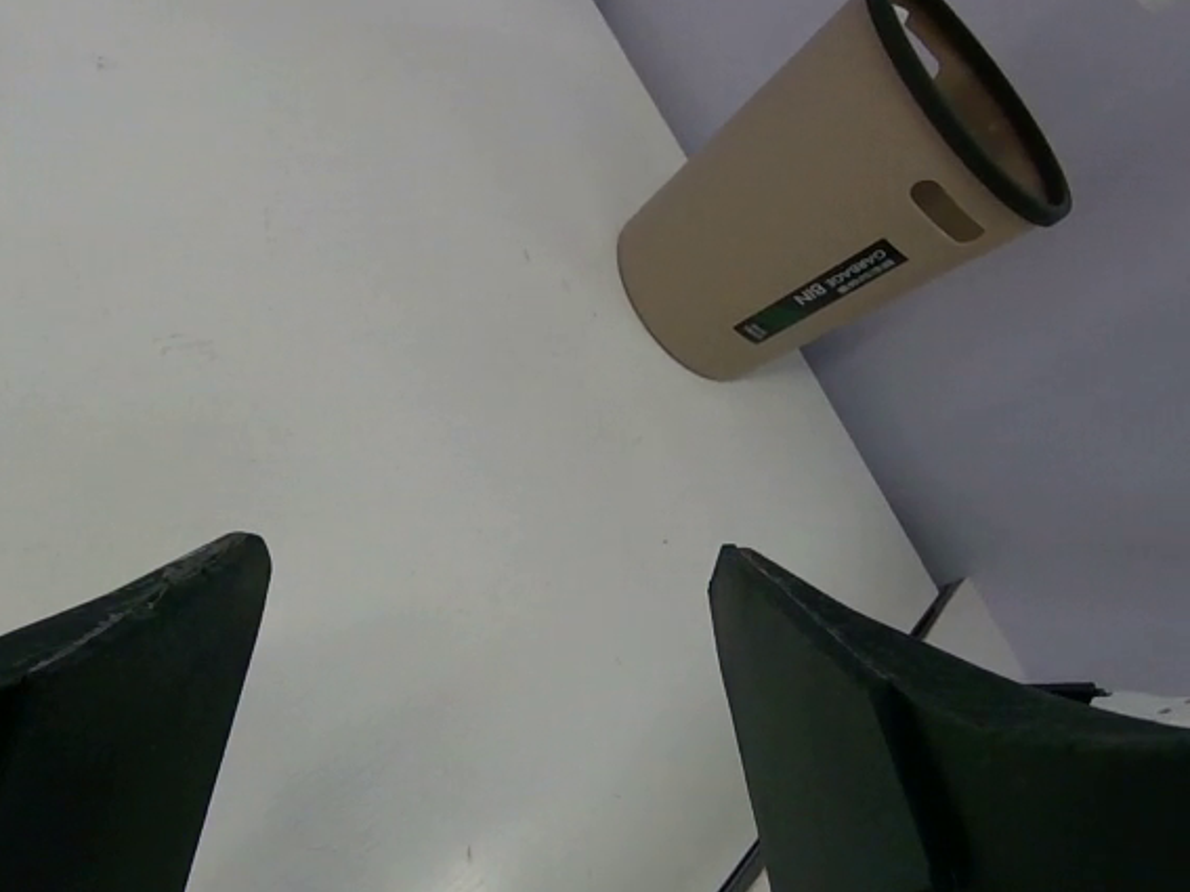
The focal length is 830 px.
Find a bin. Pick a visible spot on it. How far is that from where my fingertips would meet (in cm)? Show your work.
Where the fingertips would meet: pixel (484, 559), depth ≈ 14.9 cm
Bin: pixel (888, 160), depth ≈ 47.2 cm
Forward = object depth - fingertip depth = 47.2 - 14.9 = 32.3 cm
Right of the fingertips ≈ 22.0 cm
Down from the fingertips ≈ -19.4 cm
Distance = sqrt(forward^2 + right^2 + down^2) = sqrt(32.3^2 + 22.0^2 + (-19.4)^2) = 43.6 cm
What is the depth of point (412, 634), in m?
0.41
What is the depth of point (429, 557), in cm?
43.2
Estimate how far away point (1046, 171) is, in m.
0.55
